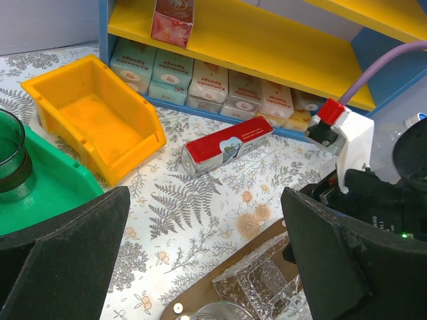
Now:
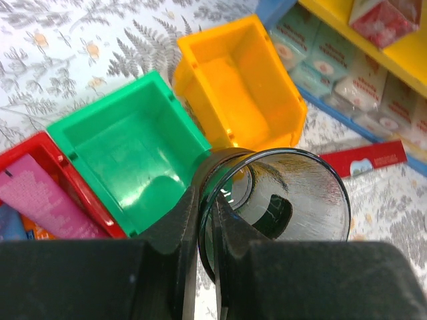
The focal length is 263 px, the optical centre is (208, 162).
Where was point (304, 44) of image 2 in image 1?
[145, 66]
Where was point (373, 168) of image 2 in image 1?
[243, 142]
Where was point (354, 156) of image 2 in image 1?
[221, 137]
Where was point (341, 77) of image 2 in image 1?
[188, 82]
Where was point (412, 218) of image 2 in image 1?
[308, 177]
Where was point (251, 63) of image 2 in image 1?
[107, 92]
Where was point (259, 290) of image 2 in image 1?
on the gripper
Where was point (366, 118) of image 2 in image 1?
[227, 107]
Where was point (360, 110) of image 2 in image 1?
[217, 103]
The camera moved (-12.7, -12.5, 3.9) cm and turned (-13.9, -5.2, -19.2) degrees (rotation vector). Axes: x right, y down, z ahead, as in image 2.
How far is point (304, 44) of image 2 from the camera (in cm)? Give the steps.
Match in image 1: (145, 66)
Lens distortion: small
With the camera's turn undone = (145, 66) rotated by (13.9, 5.2, 19.2) degrees = (213, -26)
Parallax in x = 213 − 304 = -91 px
Pixels from centre = 213 − 208 = 5 px
Depth = (focal length × move right − pixels from centre × move ahead) ÷ parallax = (263 × (-12.7) − 5 × 3.9) ÷ (-91) = (-3340.1 − 19.5) ÷ (-91) = -3359.6 ÷ (-91) = 36.9 cm
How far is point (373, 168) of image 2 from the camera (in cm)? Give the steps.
Match in image 1: (243, 142)
Lens distortion: small
With the camera's turn undone = (243, 142) rotated by (13.9, 5.2, 19.2) degrees = (285, 93)
Parallax in x = 285 − 373 = -88 px
Pixels from centre = 285 − 208 = 77 px
Depth = (focal length × move right − pixels from centre × move ahead) ÷ parallax = (263 × (-12.7) − 77 × 3.9) ÷ (-88) = (-3340.1 − 300.3) ÷ (-88) = -3640.4 ÷ (-88) = 41.4 cm
